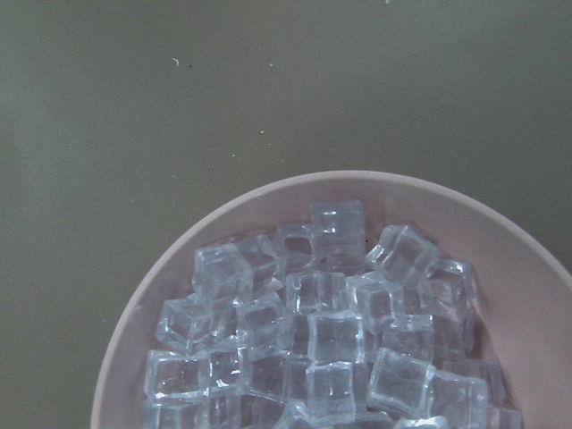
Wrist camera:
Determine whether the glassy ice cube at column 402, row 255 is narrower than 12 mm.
no
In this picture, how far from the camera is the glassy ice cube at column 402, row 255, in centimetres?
18.8
